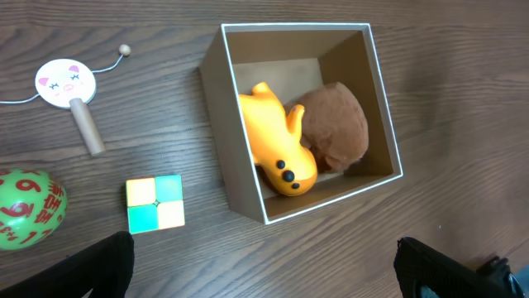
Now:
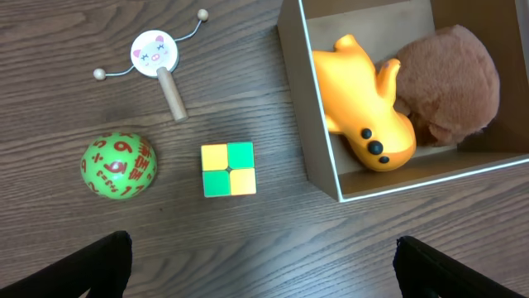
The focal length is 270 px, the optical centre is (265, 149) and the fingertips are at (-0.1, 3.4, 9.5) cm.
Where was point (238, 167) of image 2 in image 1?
[166, 200]
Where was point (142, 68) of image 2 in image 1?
[50, 97]
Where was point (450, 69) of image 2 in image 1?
[337, 114]
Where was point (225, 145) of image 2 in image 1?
[152, 179]
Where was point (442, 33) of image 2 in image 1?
[330, 87]
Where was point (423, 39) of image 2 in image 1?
[317, 90]
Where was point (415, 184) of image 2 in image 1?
[319, 204]
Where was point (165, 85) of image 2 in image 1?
[80, 117]
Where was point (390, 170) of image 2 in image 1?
[300, 195]
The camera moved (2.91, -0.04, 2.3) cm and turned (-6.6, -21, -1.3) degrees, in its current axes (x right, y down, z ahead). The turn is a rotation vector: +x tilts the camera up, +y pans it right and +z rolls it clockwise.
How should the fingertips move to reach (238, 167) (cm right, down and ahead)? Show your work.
In image 1: (166, 200)
Lens distortion: small
Without the rotation = (166, 200) rotated by (6.6, 21, 1.3) degrees = (269, 165)
Disparity in x = 269 − 238 = 31 px
Pixels from centre = 269 − 265 = 4 px
Depth = (focal length × move right − pixels from centre × move ahead) ÷ disparity = (270 × 2.91 − 4 × 2.3) ÷ 31 = (785.7 − 9.2) ÷ 31 = 776.5 ÷ 31 = 25.0 cm
Right of the camera = (x − centre x) × depth ÷ focal length = (238 − 265) × 25.0 ÷ 270 = -2.5 cm
Down from the camera = (y − centre y) × depth ÷ focal length = (167 − 149) × 25.0 ÷ 270 = 1.7 cm
From the fingertips = (right, down, depth) − fingertips = (-2.5, 1.7, 25.0) − (-0.1, 3.4, 9.5) = (-2.4, -1.7, 15.5) cm
Would the fingertips close on that exact spot? no
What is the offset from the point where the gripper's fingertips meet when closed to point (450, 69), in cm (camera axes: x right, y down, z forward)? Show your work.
In image 1: (337, 114)
Lens distortion: small, but the shift is too small to rely on once the turn is undone
Depth ≈ 23.0 cm
Right of the camera ≈ 16.1 cm
Down from the camera ≈ -7.0 cm
From the fingertips = (right, down, depth) − fingertips = (16.1, -7.0, 23.0) − (-0.1, 3.4, 9.5) = (16.2, -10.4, 13.5) cm
Would the fingertips close on that exact spot? no
